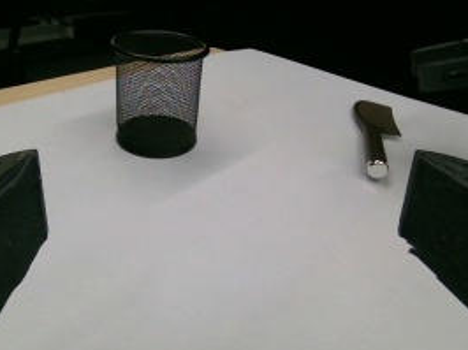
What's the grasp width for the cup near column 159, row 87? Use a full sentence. The true width of the cup near column 159, row 87 is 7.5 cm.
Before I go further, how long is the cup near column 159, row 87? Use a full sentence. Lengthwise, the cup near column 159, row 87 comes in at around 13.0 cm.
